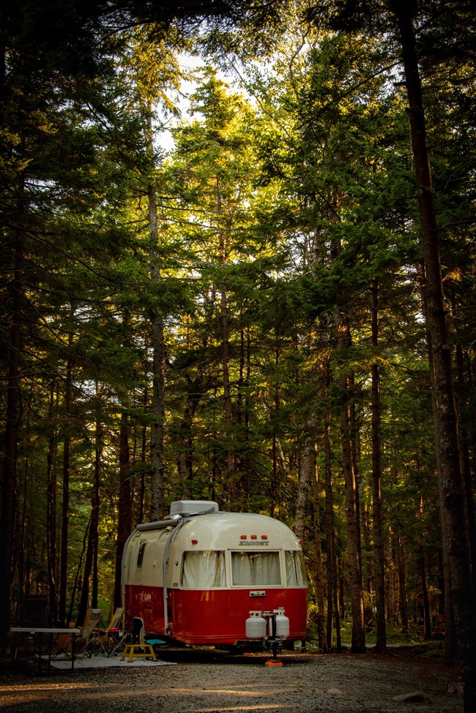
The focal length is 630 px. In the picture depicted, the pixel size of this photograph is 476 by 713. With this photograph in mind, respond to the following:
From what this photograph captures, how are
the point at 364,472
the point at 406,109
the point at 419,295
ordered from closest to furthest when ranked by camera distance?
the point at 406,109 → the point at 419,295 → the point at 364,472

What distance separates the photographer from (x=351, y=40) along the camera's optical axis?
383 inches

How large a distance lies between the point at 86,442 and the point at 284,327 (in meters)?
6.06

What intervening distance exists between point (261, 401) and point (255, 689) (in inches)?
530

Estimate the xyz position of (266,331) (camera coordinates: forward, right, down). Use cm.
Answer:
(1955, 89, -77)

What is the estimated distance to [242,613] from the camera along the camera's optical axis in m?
12.9

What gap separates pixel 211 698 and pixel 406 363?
1640 cm

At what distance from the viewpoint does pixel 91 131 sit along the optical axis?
12.9 meters

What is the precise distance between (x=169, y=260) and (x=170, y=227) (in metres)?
6.83

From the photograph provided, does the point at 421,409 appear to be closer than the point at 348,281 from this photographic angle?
No

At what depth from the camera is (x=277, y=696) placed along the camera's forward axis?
8102 mm

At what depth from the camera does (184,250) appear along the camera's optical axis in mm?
20281

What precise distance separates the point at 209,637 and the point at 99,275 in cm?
809

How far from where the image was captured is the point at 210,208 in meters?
22.5

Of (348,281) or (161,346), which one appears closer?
(348,281)

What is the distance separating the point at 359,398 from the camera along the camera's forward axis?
47.6ft

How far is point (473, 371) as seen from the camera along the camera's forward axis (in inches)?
621

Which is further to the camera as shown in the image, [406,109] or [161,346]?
[161,346]

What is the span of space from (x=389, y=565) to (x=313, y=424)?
2170 centimetres

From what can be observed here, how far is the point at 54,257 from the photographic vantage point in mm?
14648

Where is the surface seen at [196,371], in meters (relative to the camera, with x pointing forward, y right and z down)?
(23.00, -1.50, 0.53)

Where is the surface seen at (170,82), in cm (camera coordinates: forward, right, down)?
(1502, -159, -652)

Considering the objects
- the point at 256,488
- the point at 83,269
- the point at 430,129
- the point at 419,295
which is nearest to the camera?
the point at 430,129
